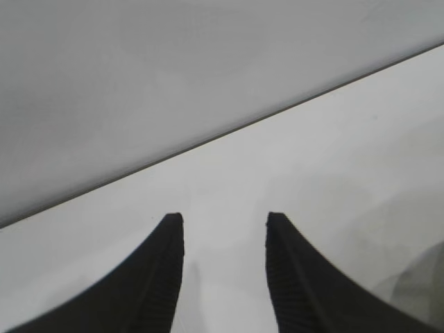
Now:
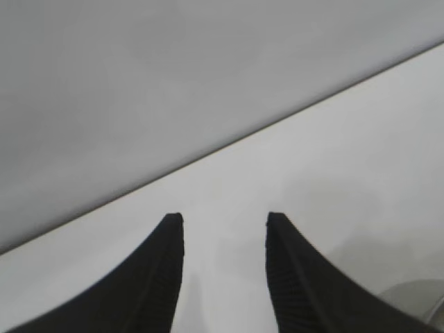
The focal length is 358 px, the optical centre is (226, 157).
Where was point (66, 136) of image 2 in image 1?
[56, 105]
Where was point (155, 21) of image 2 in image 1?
out of view
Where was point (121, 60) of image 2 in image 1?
[124, 17]
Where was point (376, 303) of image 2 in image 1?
on the gripper
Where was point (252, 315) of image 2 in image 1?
[254, 318]
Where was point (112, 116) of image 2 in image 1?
[110, 87]
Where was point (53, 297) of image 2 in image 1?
[32, 288]
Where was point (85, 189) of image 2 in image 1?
[75, 170]
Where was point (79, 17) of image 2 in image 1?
out of view
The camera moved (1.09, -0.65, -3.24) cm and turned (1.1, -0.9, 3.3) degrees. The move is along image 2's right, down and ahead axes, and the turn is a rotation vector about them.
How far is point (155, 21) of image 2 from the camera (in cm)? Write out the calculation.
Same point in image 1: out of view, so can't triangulate
Depth ≈ 22.0 cm
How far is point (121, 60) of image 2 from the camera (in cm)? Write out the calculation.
Same point in image 1: (124, 17)
Lens distortion: small
Without the rotation = (124, 17) rotated by (-1.1, 0.9, -3.3) degrees = (123, 31)
Parallax in y = 31 − 60 = -29 px
Pixels from centre = 31 − 157 = -126 px
Depth = (focal length × move down − pixels from centre × move ahead) / parallax = (358 × (-0.65) − (-126) × (-3.24)) / (-29) = (-232.7 − 408.24) / (-29) = -640.94 / (-29) = 22.1 cm
